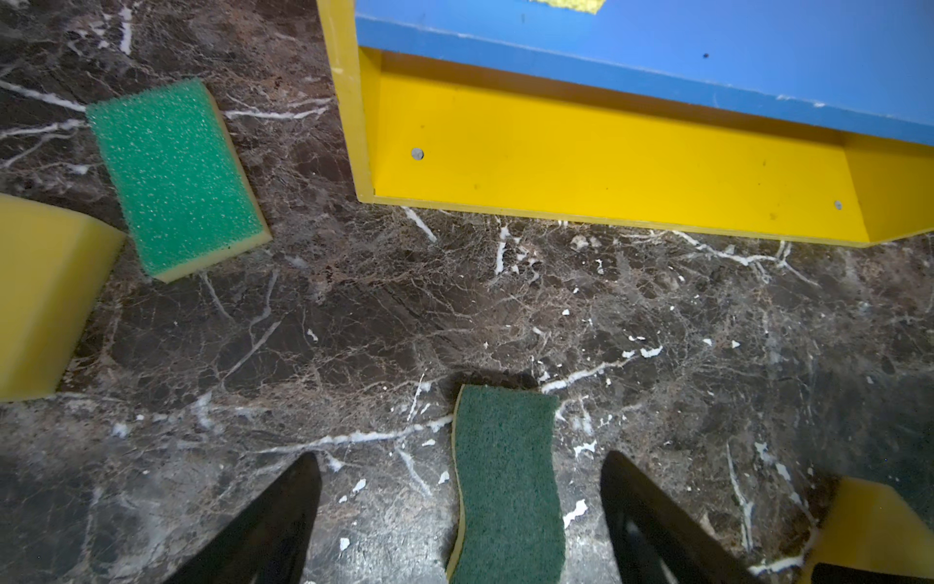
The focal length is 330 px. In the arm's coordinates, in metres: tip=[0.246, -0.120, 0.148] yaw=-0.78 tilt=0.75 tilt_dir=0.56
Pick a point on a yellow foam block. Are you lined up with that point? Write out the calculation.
Yellow foam block: pixel (69, 266)
Where the gripper would land, going straight down: (412, 415)
Offset right in the image ≈ -0.195 m
Offset up in the image ≈ 0.082 m
Image right, in the arm's axes = (cos(yaw), sin(yaw)) = (cos(-0.78), sin(-0.78)) = (0.711, -0.703)
Image up, in the arm's axes = (-sin(yaw), cos(yaw)) = (0.703, 0.711)
Move = offset right × image right + offset up × image up = -0.195 × (0.711, -0.703) + 0.082 × (0.703, 0.711) = (-0.081, 0.195) m
Goal = tip + move = (0.246, -0.120) + (-0.081, 0.195) = (0.165, 0.075) m
Distance to move = √((-0.081)² + 0.195²) = 0.211 m
Lined up (within 0.02 m)? 0.211 ≥ 0.02, so no
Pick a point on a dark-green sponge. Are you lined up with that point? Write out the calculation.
Dark-green sponge: pixel (511, 530)
Where the gripper would land, going straight down: (412, 415)
Offset right in the image ≈ 0.060 m
Offset up in the image ≈ -0.062 m
Image right, in the arm's axes = (cos(yaw), sin(yaw)) = (cos(-0.78), sin(-0.78)) = (0.711, -0.703)
Image up, in the arm's axes = (-sin(yaw), cos(yaw)) = (0.703, 0.711)
Move = offset right × image right + offset up × image up = 0.060 × (0.711, -0.703) + (-0.062) × (0.703, 0.711) = (-0.001, -0.086) m
Goal = tip + move = (0.246, -0.120) + (-0.001, -0.086) = (0.245, -0.206) m
Distance to move = √((-0.001)² + (-0.086)²) = 0.086 m
Lined up (within 0.02 m)? 0.086 ≥ 0.02, so no
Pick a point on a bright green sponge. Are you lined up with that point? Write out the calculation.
Bright green sponge: pixel (192, 213)
Where the gripper would land, going straight down: (412, 415)
Offset right in the image ≈ -0.144 m
Offset up in the image ≈ 0.120 m
Image right, in the arm's axes = (cos(yaw), sin(yaw)) = (cos(-0.78), sin(-0.78)) = (0.711, -0.703)
Image up, in the arm's axes = (-sin(yaw), cos(yaw)) = (0.703, 0.711)
Move = offset right × image right + offset up × image up = -0.144 × (0.711, -0.703) + 0.120 × (0.703, 0.711) = (-0.018, 0.187) m
Goal = tip + move = (0.246, -0.120) + (-0.018, 0.187) = (0.228, 0.067) m
Distance to move = √((-0.018)² + 0.187²) = 0.188 m
Lined up (within 0.02 m)? 0.188 ≥ 0.02, so no
